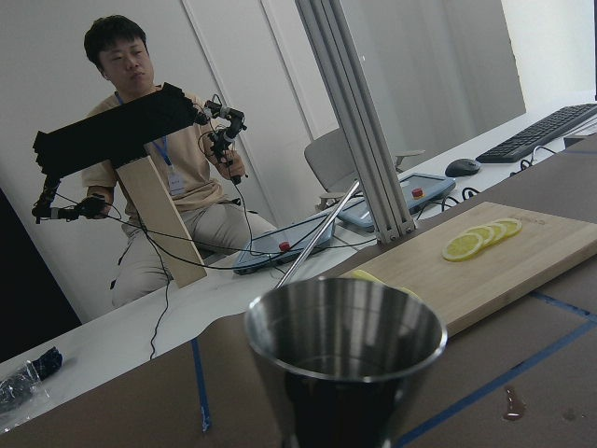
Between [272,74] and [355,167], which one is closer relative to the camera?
[355,167]

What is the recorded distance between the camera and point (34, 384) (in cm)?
94.4

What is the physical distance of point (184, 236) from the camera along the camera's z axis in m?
1.284

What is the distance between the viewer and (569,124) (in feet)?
4.248

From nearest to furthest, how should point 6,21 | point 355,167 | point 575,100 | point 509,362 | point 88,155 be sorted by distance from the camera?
1. point 509,362
2. point 355,167
3. point 88,155
4. point 575,100
5. point 6,21

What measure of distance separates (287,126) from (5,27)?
1515 mm

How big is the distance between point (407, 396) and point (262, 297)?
91 mm

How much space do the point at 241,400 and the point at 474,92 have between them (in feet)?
8.099

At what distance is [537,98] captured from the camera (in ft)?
7.570

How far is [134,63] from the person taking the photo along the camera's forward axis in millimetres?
1420

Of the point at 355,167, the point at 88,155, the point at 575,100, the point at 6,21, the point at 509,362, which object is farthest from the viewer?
the point at 6,21

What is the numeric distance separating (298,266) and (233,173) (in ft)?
1.789

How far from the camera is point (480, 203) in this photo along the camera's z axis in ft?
2.452

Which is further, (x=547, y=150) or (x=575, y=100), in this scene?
(x=575, y=100)

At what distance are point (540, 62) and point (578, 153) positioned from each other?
1.772 meters

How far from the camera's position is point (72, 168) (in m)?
1.172

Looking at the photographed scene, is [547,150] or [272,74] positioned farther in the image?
[272,74]

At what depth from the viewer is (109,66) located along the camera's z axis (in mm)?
1428

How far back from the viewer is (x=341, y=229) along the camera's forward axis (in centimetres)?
124.9

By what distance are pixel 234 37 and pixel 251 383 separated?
2.319 metres

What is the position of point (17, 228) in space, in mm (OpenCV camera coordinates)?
(-1420, 9, 2179)

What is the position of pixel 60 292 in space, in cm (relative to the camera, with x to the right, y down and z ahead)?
(-126.1, 35.0, 228.8)

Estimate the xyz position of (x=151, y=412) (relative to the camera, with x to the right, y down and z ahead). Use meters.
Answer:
(-0.195, 0.245, 0.572)
